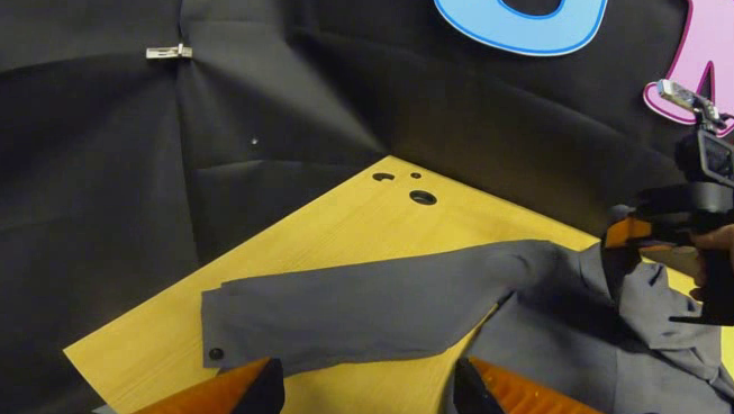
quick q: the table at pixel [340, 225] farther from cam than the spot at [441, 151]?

nope

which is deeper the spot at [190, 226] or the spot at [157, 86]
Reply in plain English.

Of the spot at [190, 226] and the spot at [157, 86], the camera is farther from the spot at [190, 226].

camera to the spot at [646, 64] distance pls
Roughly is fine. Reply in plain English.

The depth of the spot at [646, 64] is 41 centimetres.

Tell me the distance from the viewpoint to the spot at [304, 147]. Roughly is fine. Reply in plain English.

The spot at [304, 147] appears at a camera distance of 79 centimetres.

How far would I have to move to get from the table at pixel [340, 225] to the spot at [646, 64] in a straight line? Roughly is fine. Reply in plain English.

The direct distance between the table at pixel [340, 225] and the spot at [646, 64] works out to 59 centimetres.

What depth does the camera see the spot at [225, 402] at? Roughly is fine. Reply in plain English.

The camera is separated from the spot at [225, 402] by 11 centimetres.

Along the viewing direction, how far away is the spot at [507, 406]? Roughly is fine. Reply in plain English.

The depth of the spot at [507, 406] is 11 centimetres.

